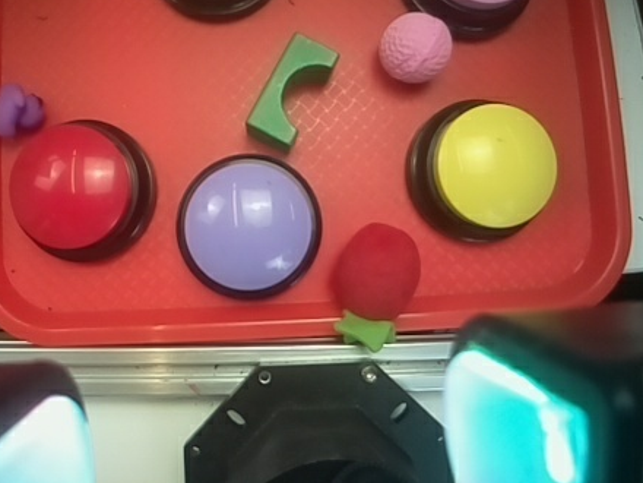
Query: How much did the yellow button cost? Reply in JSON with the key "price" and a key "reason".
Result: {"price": null, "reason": "The photo can't show what the yellow button cost."}
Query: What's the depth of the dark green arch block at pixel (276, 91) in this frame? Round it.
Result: Approximately 0.27 m.
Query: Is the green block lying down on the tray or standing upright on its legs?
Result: The green block is lying down on its side.
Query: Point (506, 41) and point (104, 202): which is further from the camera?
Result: It would be point (506, 41).
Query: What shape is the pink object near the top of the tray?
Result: The pink object is round like a ball.
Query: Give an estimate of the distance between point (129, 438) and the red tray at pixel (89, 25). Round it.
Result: 0.26 m
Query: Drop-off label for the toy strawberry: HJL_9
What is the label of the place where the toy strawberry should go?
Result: HJL_9
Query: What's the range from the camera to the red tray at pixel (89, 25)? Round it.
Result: That's 0.29 m.
